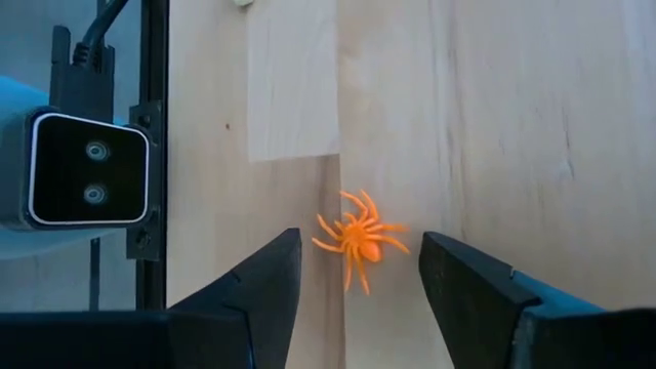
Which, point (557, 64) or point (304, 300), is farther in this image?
point (304, 300)

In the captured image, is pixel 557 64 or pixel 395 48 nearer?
pixel 557 64

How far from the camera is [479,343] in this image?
0.236ft

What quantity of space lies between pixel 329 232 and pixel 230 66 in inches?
3.54

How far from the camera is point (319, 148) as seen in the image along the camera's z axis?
130 mm

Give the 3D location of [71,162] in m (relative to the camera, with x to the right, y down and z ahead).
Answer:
(-0.103, -0.009, 0.129)

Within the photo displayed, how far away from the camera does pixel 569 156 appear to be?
0.095 meters

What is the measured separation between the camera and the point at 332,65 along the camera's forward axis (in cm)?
13.0

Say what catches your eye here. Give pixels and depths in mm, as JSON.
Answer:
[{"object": "orange spider", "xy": [359, 238], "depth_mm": 120}, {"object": "bare counter", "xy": [513, 123], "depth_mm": 102}]

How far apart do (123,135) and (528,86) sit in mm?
158

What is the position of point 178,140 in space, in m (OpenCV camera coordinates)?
(-0.077, -0.022, 0.164)

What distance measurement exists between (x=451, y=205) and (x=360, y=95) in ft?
0.169

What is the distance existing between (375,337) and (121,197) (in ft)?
0.394

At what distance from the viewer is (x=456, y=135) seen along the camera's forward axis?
109 mm

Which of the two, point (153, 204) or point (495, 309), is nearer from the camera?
point (495, 309)

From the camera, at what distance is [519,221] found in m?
0.100

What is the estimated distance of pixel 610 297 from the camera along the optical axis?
89 mm

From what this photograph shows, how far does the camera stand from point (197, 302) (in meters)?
0.060
